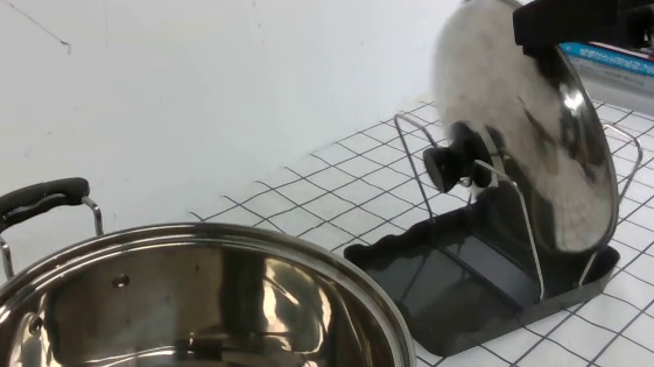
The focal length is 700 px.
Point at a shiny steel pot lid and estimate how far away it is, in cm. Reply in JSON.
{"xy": [528, 104], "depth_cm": 51.7}
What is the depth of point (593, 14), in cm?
41.0
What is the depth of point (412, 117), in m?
0.962
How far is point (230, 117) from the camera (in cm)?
70.6
